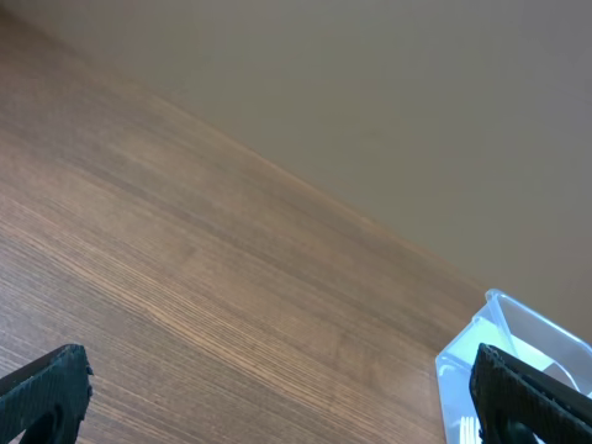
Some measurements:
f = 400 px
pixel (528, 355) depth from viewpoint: 42.0 centimetres.
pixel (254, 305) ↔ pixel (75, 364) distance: 27.6 centimetres.
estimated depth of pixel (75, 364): 8.8 centimetres.
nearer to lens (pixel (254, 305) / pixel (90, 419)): Pixel (90, 419).
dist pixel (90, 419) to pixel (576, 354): 43.6 centimetres.
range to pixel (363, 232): 59.3 centimetres.
